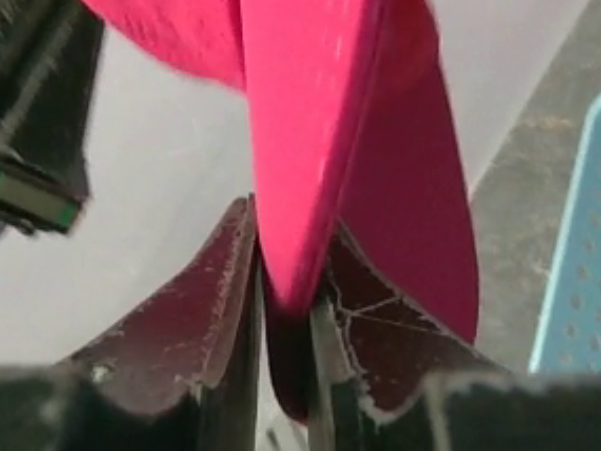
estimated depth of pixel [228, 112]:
685 millimeters
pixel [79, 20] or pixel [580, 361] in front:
pixel [79, 20]
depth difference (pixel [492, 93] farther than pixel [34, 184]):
487 millimeters
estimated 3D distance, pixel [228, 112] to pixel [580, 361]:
375 millimeters
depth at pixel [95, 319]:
714 millimeters
